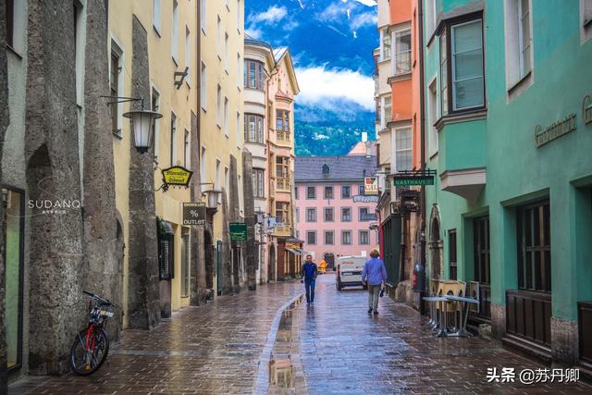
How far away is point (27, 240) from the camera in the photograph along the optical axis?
10242mm

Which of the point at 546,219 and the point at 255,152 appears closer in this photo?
the point at 546,219

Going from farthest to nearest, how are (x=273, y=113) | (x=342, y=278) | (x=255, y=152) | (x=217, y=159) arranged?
1. (x=273, y=113)
2. (x=255, y=152)
3. (x=342, y=278)
4. (x=217, y=159)

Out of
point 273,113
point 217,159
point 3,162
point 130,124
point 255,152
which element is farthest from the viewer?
point 273,113

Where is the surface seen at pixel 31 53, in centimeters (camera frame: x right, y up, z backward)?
(-350, 191, -1010)

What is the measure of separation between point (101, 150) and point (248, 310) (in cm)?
1150

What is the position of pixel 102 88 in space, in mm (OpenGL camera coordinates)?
(-3486, 1963, -13703)

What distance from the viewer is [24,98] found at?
9.99 meters

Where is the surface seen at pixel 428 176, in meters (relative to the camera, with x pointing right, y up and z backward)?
(3.23, 0.52, -18.55)

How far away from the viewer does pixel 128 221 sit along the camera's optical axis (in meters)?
17.5

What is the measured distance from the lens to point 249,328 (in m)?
17.3

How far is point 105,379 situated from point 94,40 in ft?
20.4

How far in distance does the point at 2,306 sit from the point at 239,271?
30870mm

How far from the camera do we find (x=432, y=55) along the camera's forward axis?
20.3 metres

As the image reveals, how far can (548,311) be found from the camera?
11.4 m

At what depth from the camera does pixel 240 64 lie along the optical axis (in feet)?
140

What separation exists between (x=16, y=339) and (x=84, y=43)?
553cm

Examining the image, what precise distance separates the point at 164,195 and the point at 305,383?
12560 millimetres

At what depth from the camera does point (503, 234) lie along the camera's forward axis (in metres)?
13.6

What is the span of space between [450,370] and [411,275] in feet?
56.8

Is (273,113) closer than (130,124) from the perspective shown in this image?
No

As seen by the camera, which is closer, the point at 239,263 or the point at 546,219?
the point at 546,219

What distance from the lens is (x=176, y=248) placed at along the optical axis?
23453 millimetres
